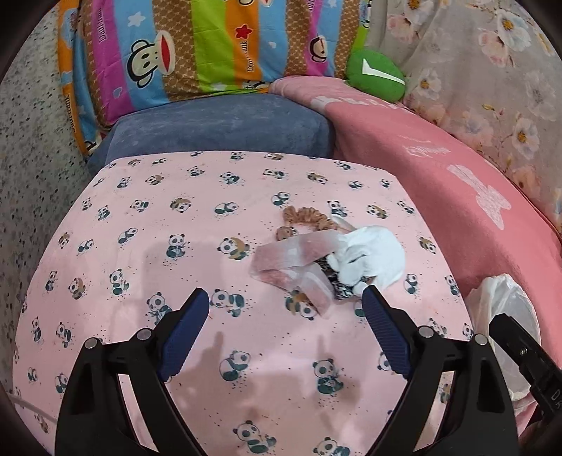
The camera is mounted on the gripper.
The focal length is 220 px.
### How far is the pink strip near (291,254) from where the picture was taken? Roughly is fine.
23 cm

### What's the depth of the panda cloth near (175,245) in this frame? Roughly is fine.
24 cm

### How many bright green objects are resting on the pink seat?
One

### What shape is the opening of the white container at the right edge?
Rounded

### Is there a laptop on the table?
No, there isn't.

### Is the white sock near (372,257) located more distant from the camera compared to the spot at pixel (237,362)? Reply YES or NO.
YES

